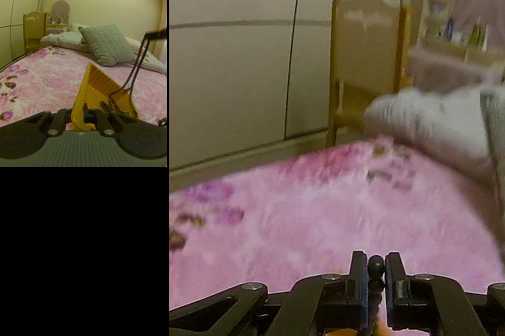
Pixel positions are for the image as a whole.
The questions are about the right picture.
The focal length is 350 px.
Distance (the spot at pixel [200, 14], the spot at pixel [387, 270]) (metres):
1.55
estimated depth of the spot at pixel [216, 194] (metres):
0.69
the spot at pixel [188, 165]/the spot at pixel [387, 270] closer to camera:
spot at pixel [387, 270]
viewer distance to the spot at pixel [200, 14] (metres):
1.36
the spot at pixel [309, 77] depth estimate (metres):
1.91
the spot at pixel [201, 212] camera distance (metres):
0.62
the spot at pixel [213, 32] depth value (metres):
1.44
